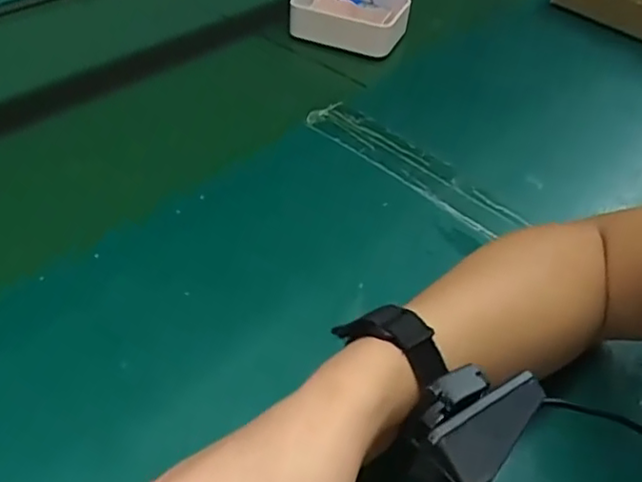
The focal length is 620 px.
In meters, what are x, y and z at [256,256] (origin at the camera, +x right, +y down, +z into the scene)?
(-0.048, 0.012, 0.466)

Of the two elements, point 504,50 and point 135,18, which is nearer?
point 135,18

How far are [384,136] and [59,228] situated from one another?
311 millimetres

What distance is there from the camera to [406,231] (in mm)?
498

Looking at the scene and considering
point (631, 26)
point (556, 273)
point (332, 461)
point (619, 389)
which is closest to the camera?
point (332, 461)

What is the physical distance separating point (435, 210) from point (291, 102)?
223 mm

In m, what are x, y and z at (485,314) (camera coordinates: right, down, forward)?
(0.093, 0.042, 0.356)

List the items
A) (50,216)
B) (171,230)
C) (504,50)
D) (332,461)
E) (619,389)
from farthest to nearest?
(504,50), (50,216), (171,230), (619,389), (332,461)

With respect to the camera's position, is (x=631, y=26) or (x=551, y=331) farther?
(x=631, y=26)

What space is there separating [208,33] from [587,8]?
0.488 metres

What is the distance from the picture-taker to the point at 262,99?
0.658 meters

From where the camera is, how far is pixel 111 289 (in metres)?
0.420

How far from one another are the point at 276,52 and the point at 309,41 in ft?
0.166

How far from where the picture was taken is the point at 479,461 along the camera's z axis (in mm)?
255

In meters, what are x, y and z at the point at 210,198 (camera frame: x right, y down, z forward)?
(-0.089, -0.034, 0.495)

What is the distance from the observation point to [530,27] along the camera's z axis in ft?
2.859

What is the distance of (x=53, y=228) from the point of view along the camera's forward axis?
569 millimetres

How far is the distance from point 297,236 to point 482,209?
164 millimetres

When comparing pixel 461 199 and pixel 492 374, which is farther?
pixel 461 199

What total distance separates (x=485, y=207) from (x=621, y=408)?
0.623 ft

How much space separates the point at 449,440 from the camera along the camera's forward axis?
0.255 meters

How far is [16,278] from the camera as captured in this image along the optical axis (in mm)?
437

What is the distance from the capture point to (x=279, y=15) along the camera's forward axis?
0.720 meters
